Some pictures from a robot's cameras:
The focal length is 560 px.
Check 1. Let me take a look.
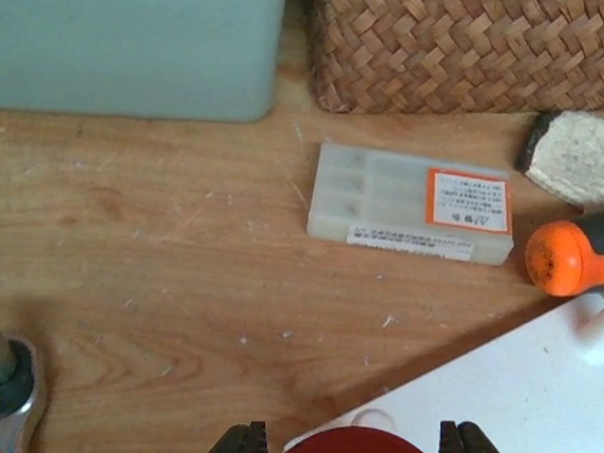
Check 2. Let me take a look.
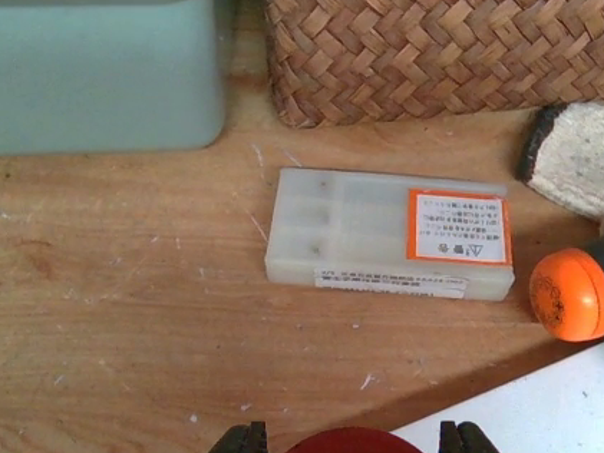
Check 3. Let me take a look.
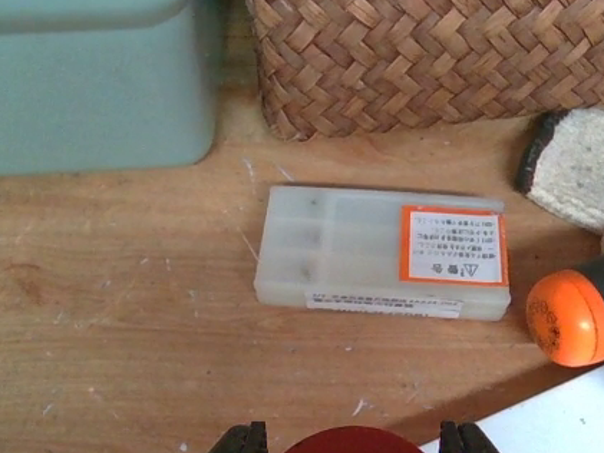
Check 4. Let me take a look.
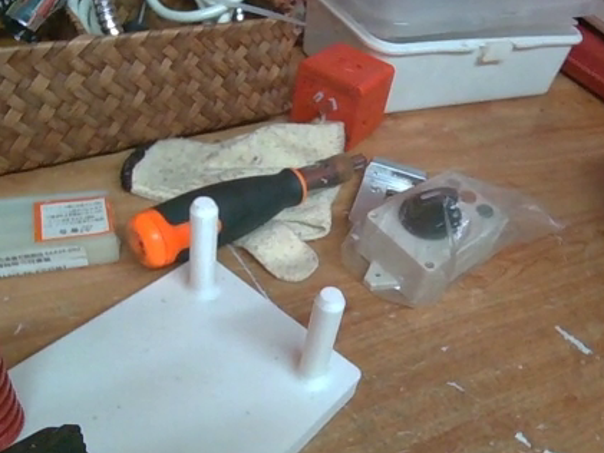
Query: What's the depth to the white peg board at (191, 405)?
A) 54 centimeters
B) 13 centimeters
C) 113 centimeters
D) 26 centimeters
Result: D) 26 centimeters
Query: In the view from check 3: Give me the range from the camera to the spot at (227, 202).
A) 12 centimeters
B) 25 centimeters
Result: B) 25 centimeters
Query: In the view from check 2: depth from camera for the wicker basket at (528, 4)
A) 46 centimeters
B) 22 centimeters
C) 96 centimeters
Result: B) 22 centimeters
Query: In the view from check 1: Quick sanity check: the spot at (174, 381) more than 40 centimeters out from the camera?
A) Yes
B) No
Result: B) No
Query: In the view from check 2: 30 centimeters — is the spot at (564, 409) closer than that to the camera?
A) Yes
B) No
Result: A) Yes
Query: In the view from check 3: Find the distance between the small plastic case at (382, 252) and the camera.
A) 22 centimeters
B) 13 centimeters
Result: A) 22 centimeters
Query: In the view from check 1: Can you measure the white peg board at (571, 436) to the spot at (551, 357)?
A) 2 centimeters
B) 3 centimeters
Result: B) 3 centimeters
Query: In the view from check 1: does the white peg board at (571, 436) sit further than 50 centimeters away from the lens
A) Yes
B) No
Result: B) No
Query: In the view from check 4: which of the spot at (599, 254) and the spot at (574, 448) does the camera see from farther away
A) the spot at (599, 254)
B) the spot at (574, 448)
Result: A) the spot at (599, 254)
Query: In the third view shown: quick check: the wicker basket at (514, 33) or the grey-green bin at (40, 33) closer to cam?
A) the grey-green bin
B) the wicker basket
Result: A) the grey-green bin
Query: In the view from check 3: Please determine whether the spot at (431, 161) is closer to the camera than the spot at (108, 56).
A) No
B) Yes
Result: A) No
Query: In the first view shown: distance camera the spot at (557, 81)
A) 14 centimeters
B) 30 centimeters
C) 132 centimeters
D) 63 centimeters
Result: B) 30 centimeters
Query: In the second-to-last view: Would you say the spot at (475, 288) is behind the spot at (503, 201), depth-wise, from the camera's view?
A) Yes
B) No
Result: B) No
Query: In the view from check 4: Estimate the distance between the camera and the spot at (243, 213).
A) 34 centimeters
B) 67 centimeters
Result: A) 34 centimeters
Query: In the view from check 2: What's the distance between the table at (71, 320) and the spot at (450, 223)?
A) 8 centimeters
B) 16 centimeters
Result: B) 16 centimeters
